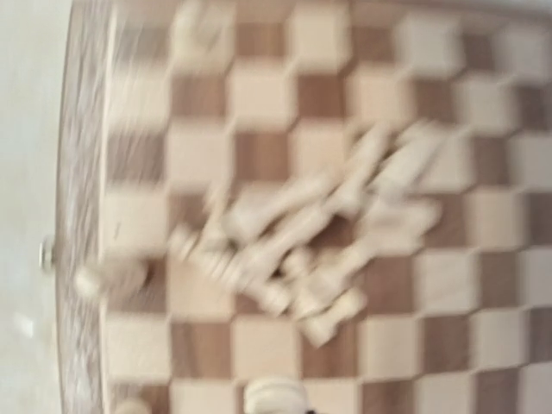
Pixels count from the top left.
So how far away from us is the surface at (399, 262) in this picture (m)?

~0.203 meters

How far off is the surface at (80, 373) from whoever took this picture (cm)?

~19.2 centimeters

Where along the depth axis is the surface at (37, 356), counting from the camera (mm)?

~214 millimeters

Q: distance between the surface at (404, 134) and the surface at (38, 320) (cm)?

~21.1 centimeters

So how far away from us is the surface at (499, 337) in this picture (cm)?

~20.2 centimeters

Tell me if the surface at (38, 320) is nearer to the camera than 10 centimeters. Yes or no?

No

